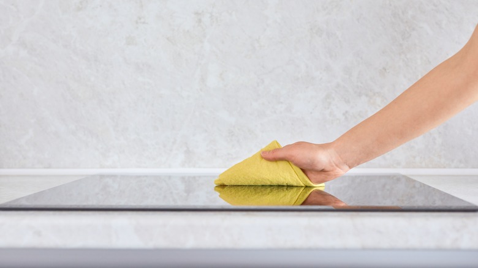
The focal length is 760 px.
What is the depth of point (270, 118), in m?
1.499
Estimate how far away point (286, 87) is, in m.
1.497
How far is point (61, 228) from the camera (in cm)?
97.6
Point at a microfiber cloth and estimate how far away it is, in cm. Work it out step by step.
Position in the image: (264, 172)
Endpoints: (222, 172), (323, 183)
Apparent size = √((323 − 222)² + (183 − 172)²) = 102 px
True size ≈ 17.0 cm
Depth = focal length × true size / apparent size = 760 × 17.0 / 102 = 126.7 cm
